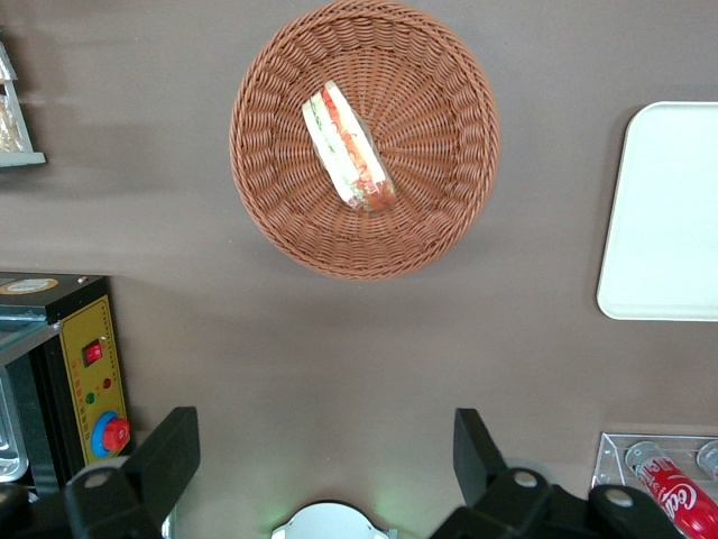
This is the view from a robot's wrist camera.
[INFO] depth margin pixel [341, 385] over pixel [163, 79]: 11cm
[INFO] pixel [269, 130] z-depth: 51cm
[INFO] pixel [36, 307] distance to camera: 47cm
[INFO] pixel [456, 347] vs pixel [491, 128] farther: pixel [456, 347]
